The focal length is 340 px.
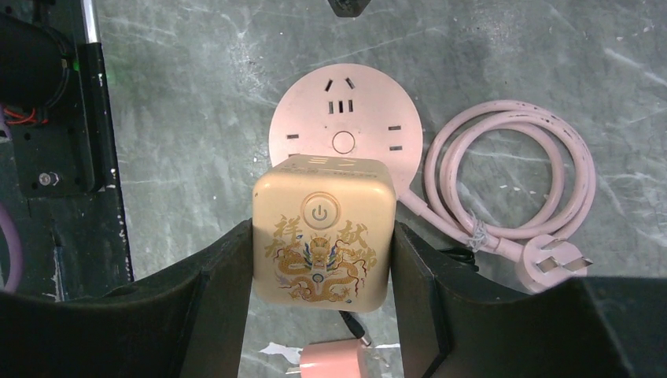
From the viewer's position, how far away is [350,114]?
21.9cm

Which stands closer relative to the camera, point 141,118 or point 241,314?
point 241,314

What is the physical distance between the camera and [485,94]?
0.768 ft

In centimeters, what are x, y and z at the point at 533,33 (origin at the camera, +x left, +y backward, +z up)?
(-13.0, -22.7, 10.3)

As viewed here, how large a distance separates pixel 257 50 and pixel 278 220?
6.76 inches

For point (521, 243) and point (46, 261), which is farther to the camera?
point (46, 261)

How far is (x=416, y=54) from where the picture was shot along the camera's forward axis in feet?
0.78

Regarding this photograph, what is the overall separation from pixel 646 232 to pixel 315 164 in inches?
9.09

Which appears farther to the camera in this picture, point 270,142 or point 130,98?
point 130,98

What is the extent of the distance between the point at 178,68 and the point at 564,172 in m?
0.29

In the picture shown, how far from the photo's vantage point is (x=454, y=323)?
0.07 m

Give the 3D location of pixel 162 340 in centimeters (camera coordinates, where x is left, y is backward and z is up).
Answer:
(3.4, -6.5, -2.9)

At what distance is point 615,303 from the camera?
3.3 centimetres

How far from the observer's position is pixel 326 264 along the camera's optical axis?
13.5cm

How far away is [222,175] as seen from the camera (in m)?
0.27

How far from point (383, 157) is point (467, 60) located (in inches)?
3.66

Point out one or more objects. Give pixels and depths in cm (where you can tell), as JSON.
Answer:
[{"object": "cube plug", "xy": [322, 236], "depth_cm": 13.3}, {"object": "round pink socket", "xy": [344, 110], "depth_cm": 21.9}, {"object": "pink cable", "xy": [511, 181]}, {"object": "power button", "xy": [320, 213], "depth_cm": 13.1}]

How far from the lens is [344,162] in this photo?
0.524ft
